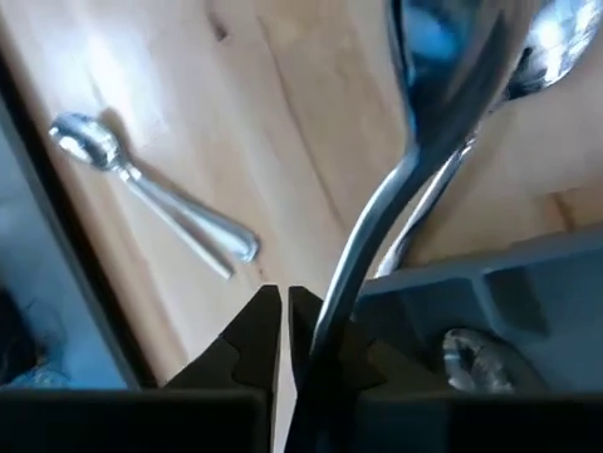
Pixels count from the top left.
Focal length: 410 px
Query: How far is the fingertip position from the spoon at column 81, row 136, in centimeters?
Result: The fingertips are 24.7 centimeters from the spoon at column 81, row 136.
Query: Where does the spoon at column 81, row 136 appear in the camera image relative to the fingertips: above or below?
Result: In the camera image, the spoon at column 81, row 136 is above the fingertips.
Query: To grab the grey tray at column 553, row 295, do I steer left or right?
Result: Hmm, right.
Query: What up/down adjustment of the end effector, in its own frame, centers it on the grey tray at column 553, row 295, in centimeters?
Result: In gripper coordinates, the vertical correction needed to align with the grey tray at column 553, row 295 is 3.4 centimeters down.
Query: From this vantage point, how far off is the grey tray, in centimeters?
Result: Approximately 18.1 centimeters.
